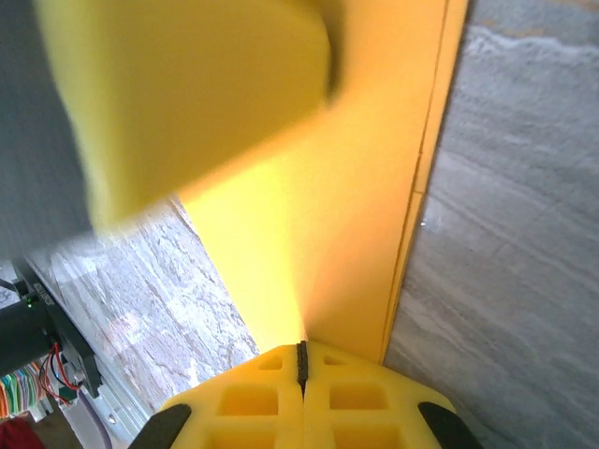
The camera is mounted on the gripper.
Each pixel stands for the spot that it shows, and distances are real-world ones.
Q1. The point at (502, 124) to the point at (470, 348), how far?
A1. 1.5 inches

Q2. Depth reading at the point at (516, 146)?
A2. 1.9 inches

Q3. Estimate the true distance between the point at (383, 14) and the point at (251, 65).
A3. 0.8 inches

